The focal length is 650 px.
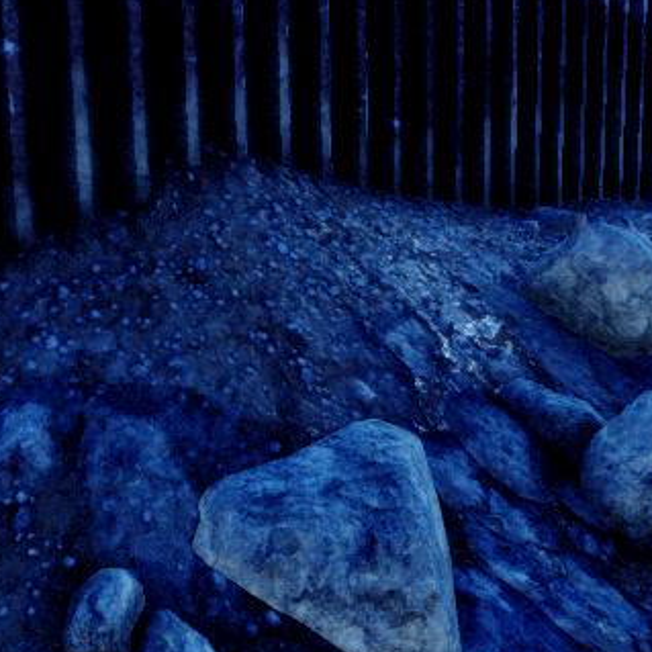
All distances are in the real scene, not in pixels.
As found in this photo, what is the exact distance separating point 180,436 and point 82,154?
261 centimetres

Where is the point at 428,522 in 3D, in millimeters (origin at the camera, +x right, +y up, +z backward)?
(373, -751, -2491)

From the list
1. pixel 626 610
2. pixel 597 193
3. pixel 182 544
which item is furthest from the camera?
pixel 597 193

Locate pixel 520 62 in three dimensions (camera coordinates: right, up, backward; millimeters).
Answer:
(2257, 3135, -9078)

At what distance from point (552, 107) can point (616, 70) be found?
1.65 metres

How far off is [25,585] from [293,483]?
138 cm

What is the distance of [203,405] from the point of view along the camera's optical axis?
12.8 feet

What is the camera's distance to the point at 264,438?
12.5ft

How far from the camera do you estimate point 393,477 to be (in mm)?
2657

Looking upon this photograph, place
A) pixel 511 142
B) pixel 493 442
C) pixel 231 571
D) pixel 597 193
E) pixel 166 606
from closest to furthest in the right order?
1. pixel 231 571
2. pixel 166 606
3. pixel 493 442
4. pixel 511 142
5. pixel 597 193

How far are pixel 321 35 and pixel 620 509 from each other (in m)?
4.99

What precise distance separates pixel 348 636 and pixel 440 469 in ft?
6.05

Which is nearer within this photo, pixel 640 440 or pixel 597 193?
pixel 640 440

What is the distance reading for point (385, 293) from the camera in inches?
209

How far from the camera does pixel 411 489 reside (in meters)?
2.61

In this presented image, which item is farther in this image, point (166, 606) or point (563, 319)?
point (563, 319)

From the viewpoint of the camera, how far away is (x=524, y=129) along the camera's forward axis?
906 cm

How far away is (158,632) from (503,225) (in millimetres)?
6340

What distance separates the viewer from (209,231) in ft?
17.3

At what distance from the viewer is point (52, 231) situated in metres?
4.89

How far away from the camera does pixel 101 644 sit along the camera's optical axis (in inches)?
95.9

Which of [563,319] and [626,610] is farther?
[563,319]

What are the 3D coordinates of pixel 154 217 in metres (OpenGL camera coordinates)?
(-1.40, 0.85, -5.26)
